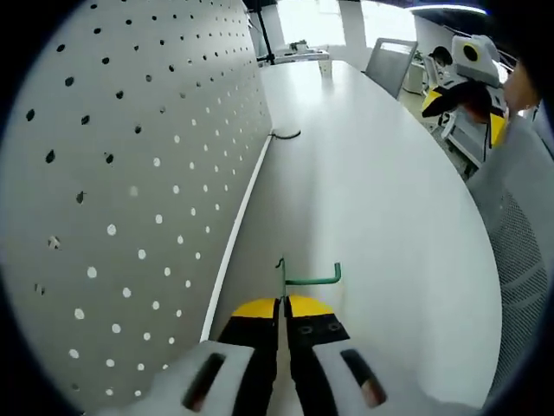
Is the distance from the camera to the white pegboard at x=130, y=191 smaller than the distance from the camera to the surface at x=190, y=145? yes
Okay, how far behind the surface at x=284, y=362 does the white table at x=381, y=217 sit in millimeters? Digits only. 72
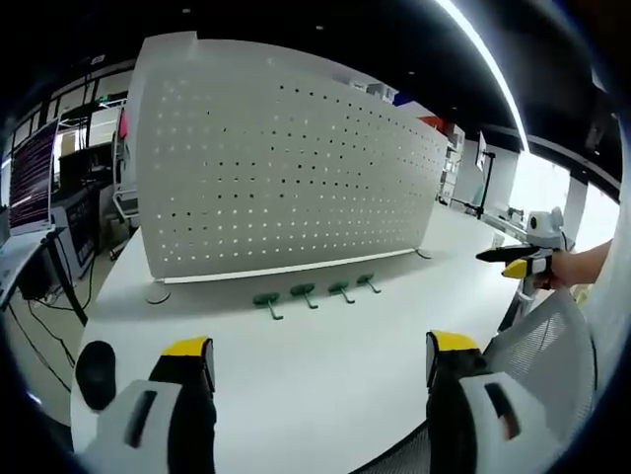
Is the distance from the camera to the surface at x=465, y=159 smaller than the distance from the camera to the upright pegboard at x=287, y=163? no
Okay, how far behind the surface at x=265, y=73 does the surface at x=375, y=241 sit in millimeters? Digits only. 269
